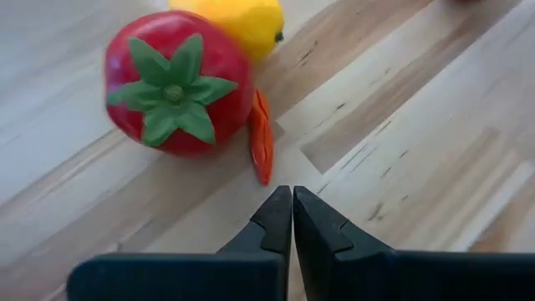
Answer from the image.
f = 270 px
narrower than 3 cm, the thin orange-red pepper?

Yep.

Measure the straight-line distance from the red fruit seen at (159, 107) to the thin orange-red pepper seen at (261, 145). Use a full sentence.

As the crow flies, the red fruit seen at (159, 107) to the thin orange-red pepper seen at (261, 145) is 6.5 cm.

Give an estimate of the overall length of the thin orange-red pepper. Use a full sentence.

Lengthwise, the thin orange-red pepper comes in at around 5.5 cm.

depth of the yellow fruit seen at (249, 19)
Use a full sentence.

The estimated depth of the yellow fruit seen at (249, 19) from the camera is 13.6 cm.

